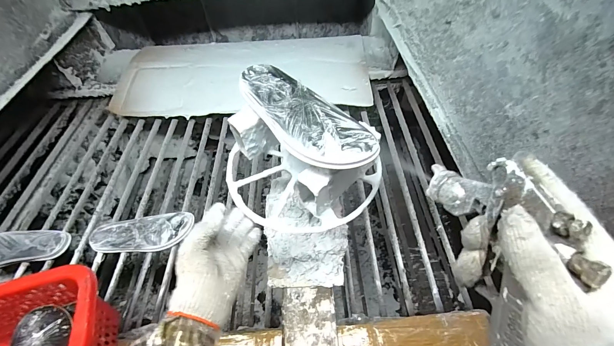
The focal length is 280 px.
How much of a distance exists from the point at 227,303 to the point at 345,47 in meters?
1.143

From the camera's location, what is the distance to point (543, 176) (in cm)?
19.9

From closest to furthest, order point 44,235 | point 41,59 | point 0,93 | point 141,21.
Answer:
1. point 44,235
2. point 0,93
3. point 41,59
4. point 141,21

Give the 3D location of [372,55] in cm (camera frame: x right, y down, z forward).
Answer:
(27.5, -48.8, 115.7)

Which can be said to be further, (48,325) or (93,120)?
(93,120)

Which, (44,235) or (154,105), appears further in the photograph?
(154,105)

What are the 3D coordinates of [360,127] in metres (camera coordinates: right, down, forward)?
(0.077, -0.066, 0.399)

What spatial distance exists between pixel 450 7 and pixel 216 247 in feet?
2.492

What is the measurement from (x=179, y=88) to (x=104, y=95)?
316 mm

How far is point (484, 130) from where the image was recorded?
23.28 inches

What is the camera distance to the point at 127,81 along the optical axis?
111.1 centimetres

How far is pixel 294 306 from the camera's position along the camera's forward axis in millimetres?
578

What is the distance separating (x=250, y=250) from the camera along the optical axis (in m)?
0.445

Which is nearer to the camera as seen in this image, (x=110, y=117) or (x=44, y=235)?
(x=44, y=235)

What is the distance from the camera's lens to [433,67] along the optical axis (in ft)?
2.575

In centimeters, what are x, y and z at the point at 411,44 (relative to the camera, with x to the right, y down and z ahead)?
(34.3, -42.2, 91.3)

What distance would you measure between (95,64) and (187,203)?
88.3cm

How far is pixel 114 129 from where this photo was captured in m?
1.130

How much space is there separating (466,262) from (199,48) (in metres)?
1.367

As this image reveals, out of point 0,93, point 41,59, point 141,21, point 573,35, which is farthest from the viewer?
point 141,21

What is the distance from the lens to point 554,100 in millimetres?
423

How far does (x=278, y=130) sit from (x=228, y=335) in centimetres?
45.6

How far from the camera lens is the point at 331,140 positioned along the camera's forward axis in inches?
15.10
